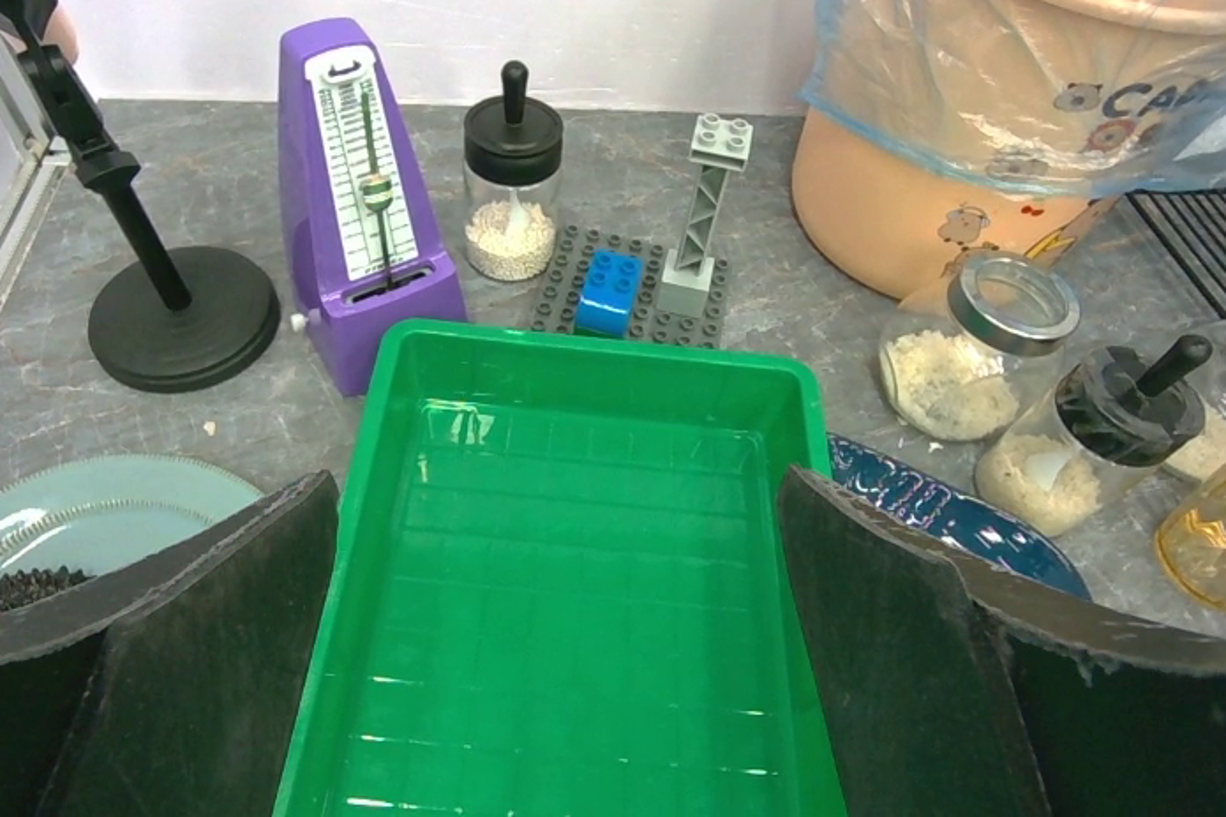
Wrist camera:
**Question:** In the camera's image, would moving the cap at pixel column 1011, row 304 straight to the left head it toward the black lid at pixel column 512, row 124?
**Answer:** yes

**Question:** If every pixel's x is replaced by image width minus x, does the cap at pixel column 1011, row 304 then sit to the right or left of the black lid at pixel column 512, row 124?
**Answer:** left

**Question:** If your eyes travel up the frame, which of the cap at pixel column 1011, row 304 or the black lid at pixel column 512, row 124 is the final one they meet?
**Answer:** the black lid

